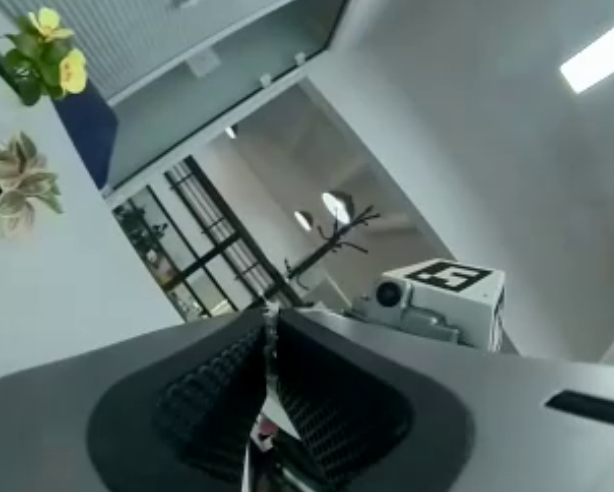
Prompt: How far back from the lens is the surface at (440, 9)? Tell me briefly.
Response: Looks like 1.81 meters.

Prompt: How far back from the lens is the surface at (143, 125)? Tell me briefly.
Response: Around 1.79 meters.

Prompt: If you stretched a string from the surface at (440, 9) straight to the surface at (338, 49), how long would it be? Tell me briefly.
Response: approx 0.88 meters

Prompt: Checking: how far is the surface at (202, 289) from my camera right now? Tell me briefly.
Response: Somewhere near 2.59 meters.

